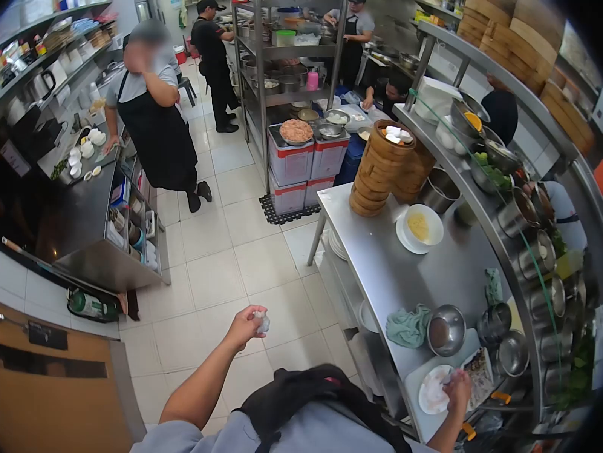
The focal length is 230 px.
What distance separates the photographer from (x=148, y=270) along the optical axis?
4.302ft

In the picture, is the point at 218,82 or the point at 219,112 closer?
the point at 218,82

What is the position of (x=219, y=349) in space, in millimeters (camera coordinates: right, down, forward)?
(-187, 286, 462)

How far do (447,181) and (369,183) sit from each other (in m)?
0.48

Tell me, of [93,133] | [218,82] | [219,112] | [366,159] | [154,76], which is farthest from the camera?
[219,112]

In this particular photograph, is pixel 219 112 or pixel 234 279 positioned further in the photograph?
pixel 219 112

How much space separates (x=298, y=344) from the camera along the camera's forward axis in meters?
1.36

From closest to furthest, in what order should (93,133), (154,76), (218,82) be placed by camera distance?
(154,76), (93,133), (218,82)

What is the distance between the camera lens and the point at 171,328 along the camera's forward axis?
4.310 feet

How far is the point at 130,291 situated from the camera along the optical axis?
4.405ft

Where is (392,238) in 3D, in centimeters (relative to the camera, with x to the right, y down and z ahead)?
(37.2, 4.9, 89.5)

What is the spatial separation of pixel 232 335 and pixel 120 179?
118.2cm

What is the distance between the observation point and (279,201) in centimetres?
168.3

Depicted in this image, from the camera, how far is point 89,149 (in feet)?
3.26

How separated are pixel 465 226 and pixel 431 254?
30.3 cm

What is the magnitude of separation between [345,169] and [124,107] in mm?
1524

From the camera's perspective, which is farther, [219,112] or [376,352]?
[219,112]

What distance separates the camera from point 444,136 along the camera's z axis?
1.898ft

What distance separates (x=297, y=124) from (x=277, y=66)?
657 millimetres

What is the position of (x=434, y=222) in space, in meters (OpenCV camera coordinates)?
(0.553, -0.021, 0.848)

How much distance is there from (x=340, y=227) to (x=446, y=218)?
0.55 meters

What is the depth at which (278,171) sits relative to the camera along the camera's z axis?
1.50 m

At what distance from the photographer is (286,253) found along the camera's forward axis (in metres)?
1.69
